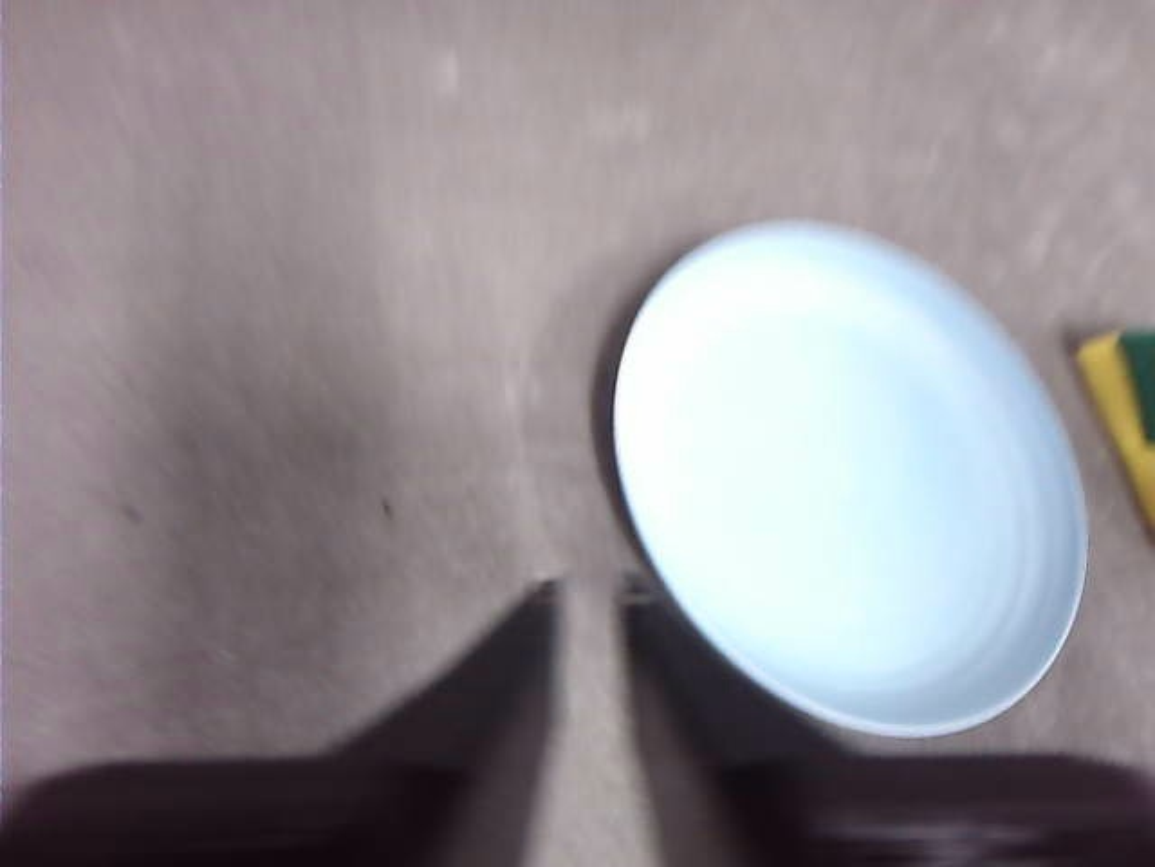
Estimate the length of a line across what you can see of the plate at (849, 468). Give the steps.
True span ≈ 19.9 cm
Edge pixels: (657, 285), (1043, 672)
Apparent span = √((1043 - 657)² + (672 - 285)²) = 547 px
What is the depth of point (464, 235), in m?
0.326
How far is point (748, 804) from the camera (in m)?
0.066
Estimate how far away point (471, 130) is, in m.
0.349
